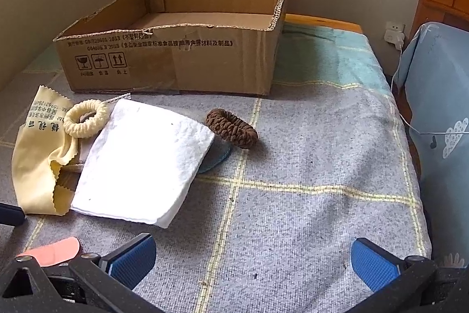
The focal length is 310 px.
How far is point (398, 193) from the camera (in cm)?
23.3
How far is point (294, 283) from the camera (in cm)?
17.9
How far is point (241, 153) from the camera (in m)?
0.26
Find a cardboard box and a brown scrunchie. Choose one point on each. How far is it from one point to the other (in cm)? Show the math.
Cardboard box: at (207, 36), depth ~ 26.0 cm
Brown scrunchie: at (223, 122), depth ~ 23.9 cm
Offset in the image plane ~ 8.8 cm
Depth offset = 26.0 - 23.9 = 2.1 cm
Distance = sqrt(offset in the image plane**2 + depth offset**2) = sqrt(8.8**2 + 2.1**2) = 9.0 cm
